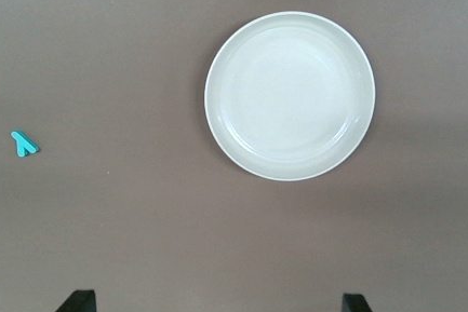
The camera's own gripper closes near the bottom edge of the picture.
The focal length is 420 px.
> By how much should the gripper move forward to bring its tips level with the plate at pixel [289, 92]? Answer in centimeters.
34.9
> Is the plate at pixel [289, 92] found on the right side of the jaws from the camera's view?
Yes.
